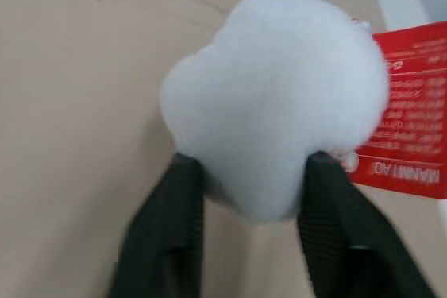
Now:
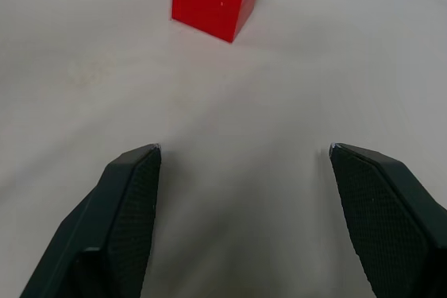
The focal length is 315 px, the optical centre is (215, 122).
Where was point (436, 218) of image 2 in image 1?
on the gripper
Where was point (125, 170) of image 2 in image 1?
on the gripper
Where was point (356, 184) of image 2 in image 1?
on the gripper
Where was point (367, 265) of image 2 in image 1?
on the gripper
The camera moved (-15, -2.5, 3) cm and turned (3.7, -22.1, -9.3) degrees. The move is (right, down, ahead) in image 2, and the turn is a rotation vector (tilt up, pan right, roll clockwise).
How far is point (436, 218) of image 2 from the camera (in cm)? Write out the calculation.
Same point in image 1: it moves with the camera, so can't triangulate
Estimated depth ≈ 6.1 cm
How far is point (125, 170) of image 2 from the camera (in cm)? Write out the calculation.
Same point in image 1: it moves with the camera, so can't triangulate
Estimated depth ≈ 7.5 cm
